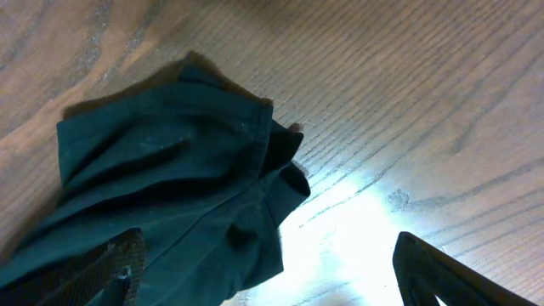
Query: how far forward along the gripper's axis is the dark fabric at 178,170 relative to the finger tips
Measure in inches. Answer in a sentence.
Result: The along-axis distance from the fingertips to the dark fabric at 178,170 works out to 3.9 in.
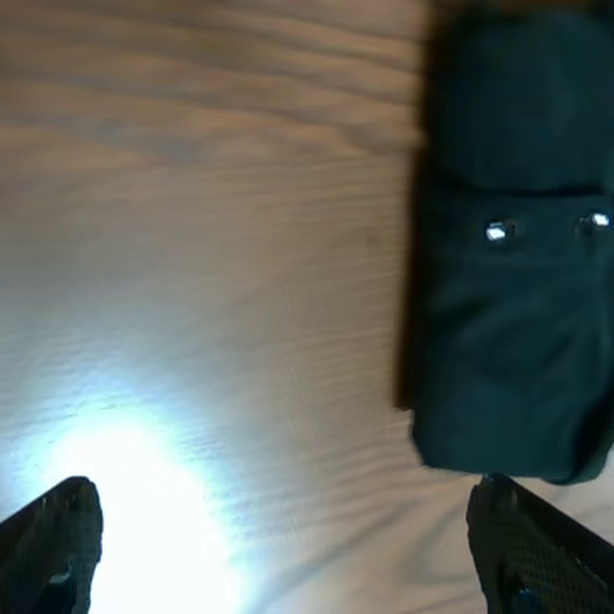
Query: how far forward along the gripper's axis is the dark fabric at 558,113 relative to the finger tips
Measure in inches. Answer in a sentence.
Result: The along-axis distance from the fingertips to the dark fabric at 558,113 works out to 6.1 in.
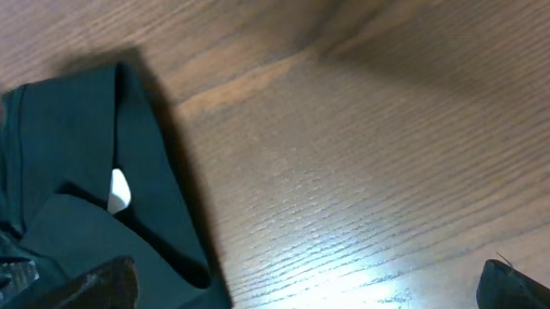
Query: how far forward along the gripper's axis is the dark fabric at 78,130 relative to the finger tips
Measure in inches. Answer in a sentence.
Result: The along-axis distance from the fingertips to the dark fabric at 78,130 works out to 7.1 in.
